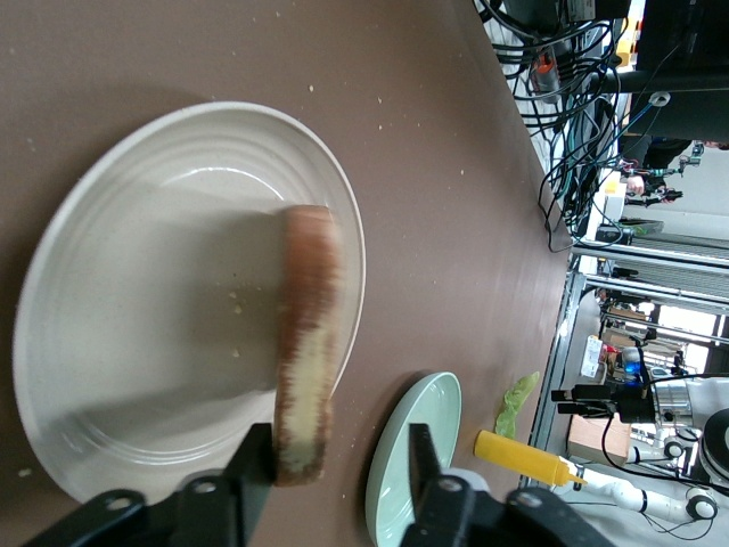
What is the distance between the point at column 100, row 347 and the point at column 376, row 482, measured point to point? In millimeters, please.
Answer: 313 mm.
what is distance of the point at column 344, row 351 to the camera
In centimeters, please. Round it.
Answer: 33 cm.
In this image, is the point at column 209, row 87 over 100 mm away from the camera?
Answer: Yes.
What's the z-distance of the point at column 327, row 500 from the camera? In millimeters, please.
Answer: 373 mm.
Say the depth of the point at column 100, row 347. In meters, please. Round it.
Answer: 0.17 m.
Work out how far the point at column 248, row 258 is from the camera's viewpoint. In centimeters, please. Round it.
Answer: 23 cm.
